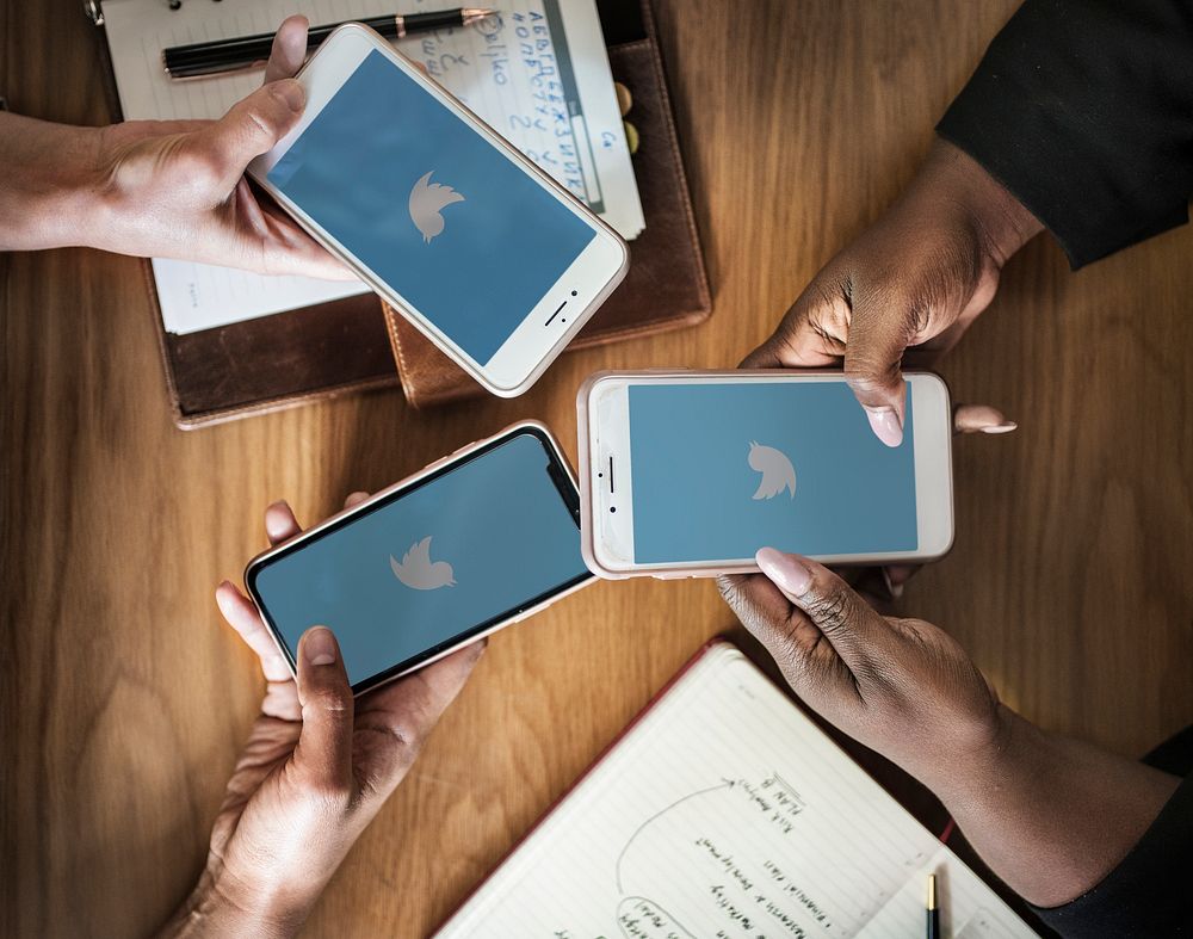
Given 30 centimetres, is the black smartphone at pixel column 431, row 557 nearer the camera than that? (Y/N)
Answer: N
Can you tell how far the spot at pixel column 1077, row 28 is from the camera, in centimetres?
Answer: roughly 60.7 centimetres
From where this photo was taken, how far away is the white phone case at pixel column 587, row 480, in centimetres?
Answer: roughly 59.3 centimetres
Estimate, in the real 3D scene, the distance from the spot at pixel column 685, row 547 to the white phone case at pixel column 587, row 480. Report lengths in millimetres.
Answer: roughly 49 millimetres
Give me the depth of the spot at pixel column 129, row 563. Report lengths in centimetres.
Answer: roughly 64.8 centimetres
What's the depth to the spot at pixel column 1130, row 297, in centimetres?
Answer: roughly 66.0 centimetres
